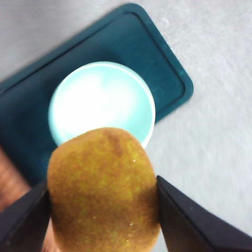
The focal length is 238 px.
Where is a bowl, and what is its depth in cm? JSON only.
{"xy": [101, 103], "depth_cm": 31.7}
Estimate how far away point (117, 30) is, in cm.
32.8
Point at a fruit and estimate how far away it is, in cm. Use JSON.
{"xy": [103, 192], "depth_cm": 10.1}
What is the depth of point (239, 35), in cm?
35.0
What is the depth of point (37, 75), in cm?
31.7
